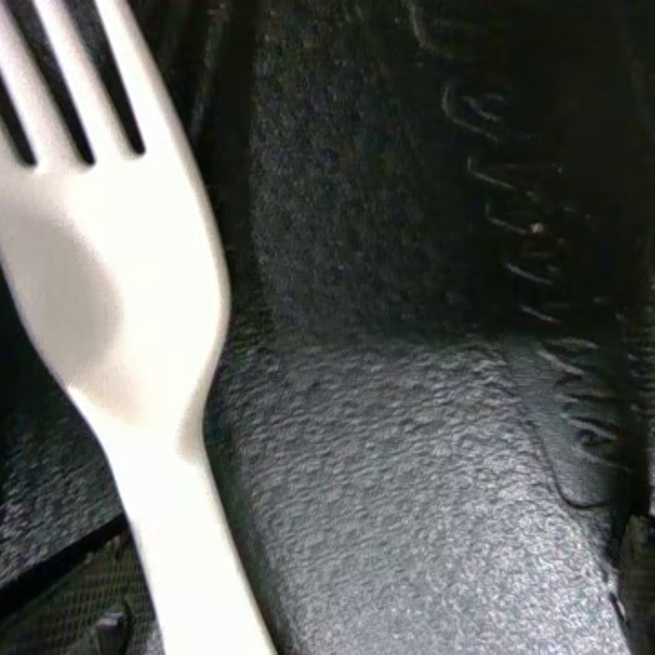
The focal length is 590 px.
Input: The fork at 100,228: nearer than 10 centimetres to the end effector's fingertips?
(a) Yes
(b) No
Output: (a)
